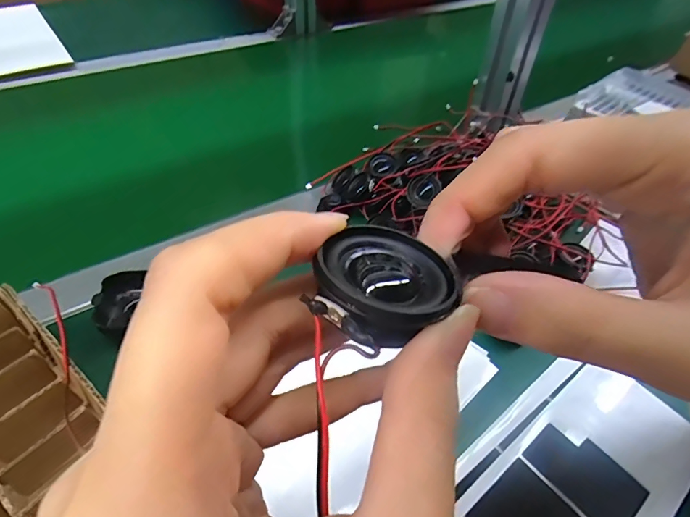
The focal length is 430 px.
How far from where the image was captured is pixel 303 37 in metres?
0.770

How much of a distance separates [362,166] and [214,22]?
75.6cm

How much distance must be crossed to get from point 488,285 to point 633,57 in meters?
0.843

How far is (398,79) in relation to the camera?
0.907 metres

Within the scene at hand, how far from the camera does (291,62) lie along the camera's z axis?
804 mm

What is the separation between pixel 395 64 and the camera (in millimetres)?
888

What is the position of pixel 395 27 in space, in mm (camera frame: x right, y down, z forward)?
(107, -493, 916)

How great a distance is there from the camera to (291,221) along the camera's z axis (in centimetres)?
8.4

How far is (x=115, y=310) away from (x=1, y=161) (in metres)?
0.978

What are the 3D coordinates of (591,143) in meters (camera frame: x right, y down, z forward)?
(0.052, -0.024, 0.091)

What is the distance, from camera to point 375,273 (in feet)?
0.310

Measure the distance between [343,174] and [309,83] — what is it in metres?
0.495

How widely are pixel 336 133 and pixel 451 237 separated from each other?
85.8cm

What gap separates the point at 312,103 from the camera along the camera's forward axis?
2.852 feet

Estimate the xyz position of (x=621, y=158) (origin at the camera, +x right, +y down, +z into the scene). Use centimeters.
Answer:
(5.8, -2.1, 9.0)

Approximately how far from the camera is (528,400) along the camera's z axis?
0.292 meters

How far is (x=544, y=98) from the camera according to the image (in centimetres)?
82.9

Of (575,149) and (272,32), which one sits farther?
(272,32)

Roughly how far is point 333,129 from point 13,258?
0.872m

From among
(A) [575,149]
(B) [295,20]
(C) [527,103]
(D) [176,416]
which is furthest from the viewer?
(C) [527,103]

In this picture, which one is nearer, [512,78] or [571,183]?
[571,183]

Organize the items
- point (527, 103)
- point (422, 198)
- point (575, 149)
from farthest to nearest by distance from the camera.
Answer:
point (527, 103)
point (422, 198)
point (575, 149)

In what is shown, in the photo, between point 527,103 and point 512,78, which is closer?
point 512,78
